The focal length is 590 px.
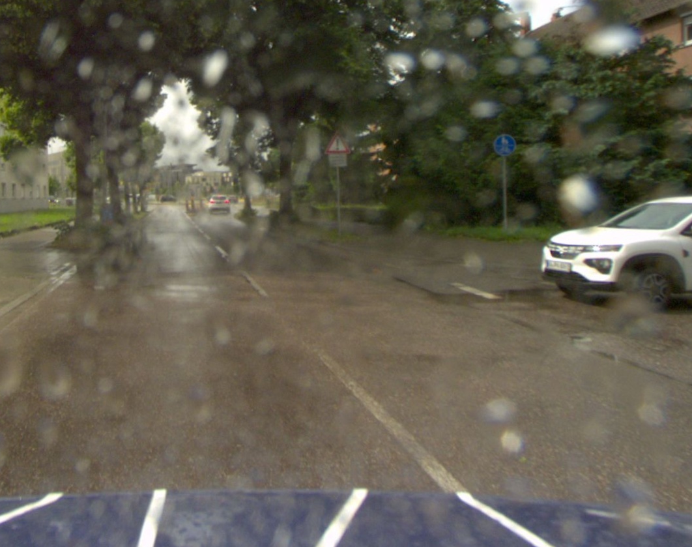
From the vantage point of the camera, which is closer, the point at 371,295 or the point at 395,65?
the point at 371,295

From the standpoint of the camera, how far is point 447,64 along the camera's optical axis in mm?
30076

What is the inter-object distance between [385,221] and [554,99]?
27.4 feet

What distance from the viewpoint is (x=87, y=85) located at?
672 inches

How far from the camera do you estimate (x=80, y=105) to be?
55.9ft

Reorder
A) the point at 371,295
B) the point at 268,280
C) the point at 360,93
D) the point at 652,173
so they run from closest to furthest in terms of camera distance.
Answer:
the point at 371,295 → the point at 268,280 → the point at 652,173 → the point at 360,93

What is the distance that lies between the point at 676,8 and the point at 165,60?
22.6 meters

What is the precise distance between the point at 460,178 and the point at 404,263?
7.82m

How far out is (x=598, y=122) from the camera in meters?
21.0

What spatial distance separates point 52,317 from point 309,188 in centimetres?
4630

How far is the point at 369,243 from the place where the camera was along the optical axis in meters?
18.9

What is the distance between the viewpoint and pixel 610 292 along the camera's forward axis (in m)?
9.13

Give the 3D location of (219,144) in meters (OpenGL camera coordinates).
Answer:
(-8.82, 8.87, -40.22)

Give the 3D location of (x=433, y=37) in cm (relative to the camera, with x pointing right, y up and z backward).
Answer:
(403, 1181, -3121)

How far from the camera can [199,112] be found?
37952 millimetres

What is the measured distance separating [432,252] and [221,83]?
20.8 meters

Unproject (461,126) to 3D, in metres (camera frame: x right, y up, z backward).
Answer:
(3.73, 5.24, -22.75)

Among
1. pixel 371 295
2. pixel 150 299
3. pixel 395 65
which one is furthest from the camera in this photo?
pixel 395 65

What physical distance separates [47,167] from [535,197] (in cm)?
6135

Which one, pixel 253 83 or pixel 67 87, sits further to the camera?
pixel 253 83

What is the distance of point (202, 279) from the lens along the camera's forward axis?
10.8 metres

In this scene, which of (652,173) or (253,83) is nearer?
(652,173)

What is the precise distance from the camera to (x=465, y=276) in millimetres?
12677
